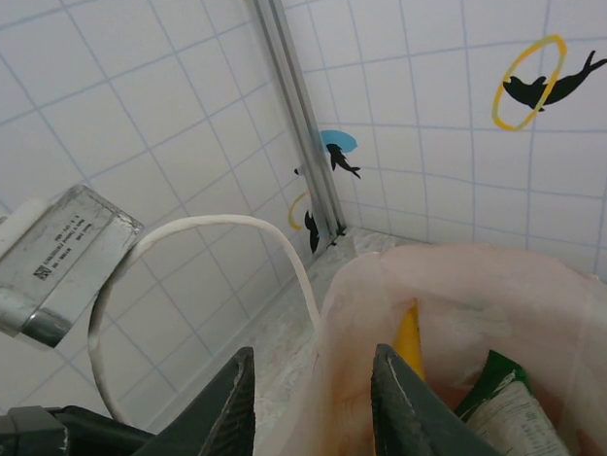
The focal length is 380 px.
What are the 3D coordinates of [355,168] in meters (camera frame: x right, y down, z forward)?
(0.088, -0.099, 0.638)

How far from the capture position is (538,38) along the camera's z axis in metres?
0.371

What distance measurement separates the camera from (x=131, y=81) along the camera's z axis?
438mm

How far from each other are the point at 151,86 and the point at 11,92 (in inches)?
5.53

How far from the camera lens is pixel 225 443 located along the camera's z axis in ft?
0.216

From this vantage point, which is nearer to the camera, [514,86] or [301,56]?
[514,86]

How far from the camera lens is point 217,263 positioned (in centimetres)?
57.8

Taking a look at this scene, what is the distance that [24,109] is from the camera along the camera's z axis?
371mm

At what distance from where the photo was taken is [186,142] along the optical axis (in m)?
0.504

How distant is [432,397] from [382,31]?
1.609 feet

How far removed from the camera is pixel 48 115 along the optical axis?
386 mm

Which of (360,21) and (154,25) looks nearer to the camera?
(154,25)

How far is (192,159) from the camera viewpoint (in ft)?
1.689

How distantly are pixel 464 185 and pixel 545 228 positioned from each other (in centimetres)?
11.5

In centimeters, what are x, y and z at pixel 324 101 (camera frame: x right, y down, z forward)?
(3.3, -19.8, 59.4)

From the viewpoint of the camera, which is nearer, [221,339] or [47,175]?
[47,175]

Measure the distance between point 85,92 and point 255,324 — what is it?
374 mm
